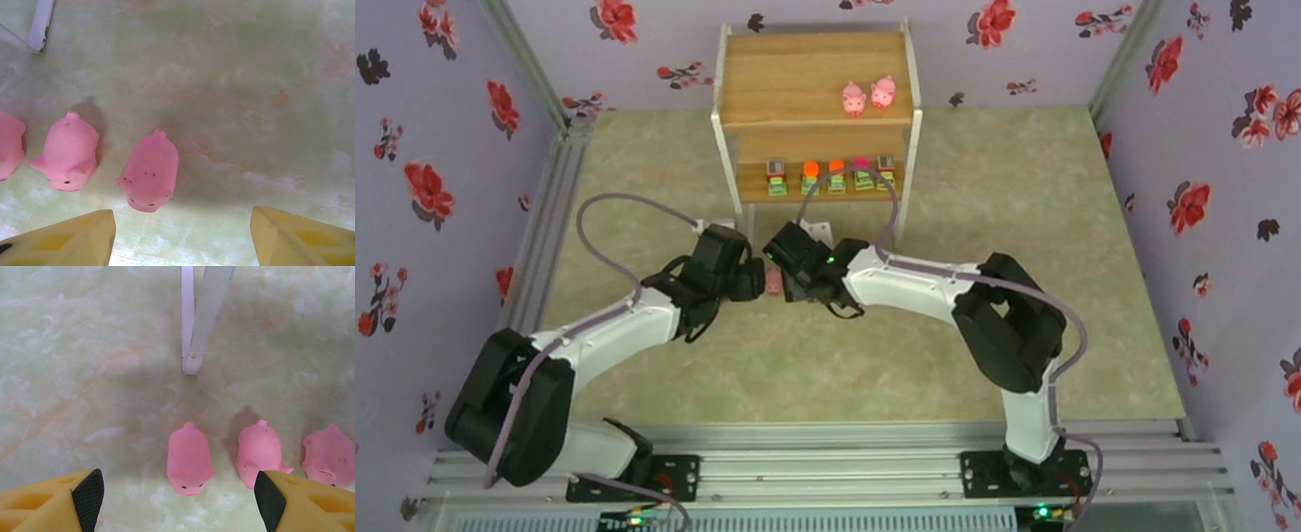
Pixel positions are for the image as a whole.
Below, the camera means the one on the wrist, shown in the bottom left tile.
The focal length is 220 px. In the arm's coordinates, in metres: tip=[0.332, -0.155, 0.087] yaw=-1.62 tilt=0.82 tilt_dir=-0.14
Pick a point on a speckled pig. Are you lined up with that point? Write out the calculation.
Speckled pig: at (328, 457)
Going straight down, the gripper lands at: (172, 466)
Error right in the image ≈ 0.110 m
Error up in the image ≈ 0.007 m
Image right, in the arm's axes = (cos(yaw), sin(yaw)) = (cos(-1.62), sin(-1.62)) = (-0.049, -0.999)
Image up, in the arm's axes = (-sin(yaw), cos(yaw)) = (0.999, -0.049)
Move = error right · image right + error up · image up = 0.110 · (-0.049, -0.999) + 0.007 · (0.999, -0.049) = (0.002, -0.110) m
New position = tip + move = (0.332, -0.155) + (0.002, -0.110) = (0.334, -0.265) m
Length of the move = √(0.002² + (-0.110)²) = 0.110 m
Lined up (within 0.02 m)? 0.110 ≥ 0.02, so no
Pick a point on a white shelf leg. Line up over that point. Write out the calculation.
White shelf leg: at (199, 322)
Going straight down, the gripper lands at: (172, 466)
Error right in the image ≈ 0.009 m
Error up in the image ≈ 0.073 m
Image right, in the arm's axes = (cos(yaw), sin(yaw)) = (cos(-1.62), sin(-1.62)) = (-0.049, -0.999)
Image up, in the arm's axes = (-sin(yaw), cos(yaw)) = (0.999, -0.049)
Move = error right · image right + error up · image up = 0.009 · (-0.049, -0.999) + 0.073 · (0.999, -0.049) = (0.072, -0.013) m
New position = tip + move = (0.332, -0.155) + (0.072, -0.013) = (0.404, -0.168) m
Length of the move = √(0.072² + (-0.013)²) = 0.073 m
Lined up before the move (within 0.02 m)? 0.073 ≥ 0.02, so no
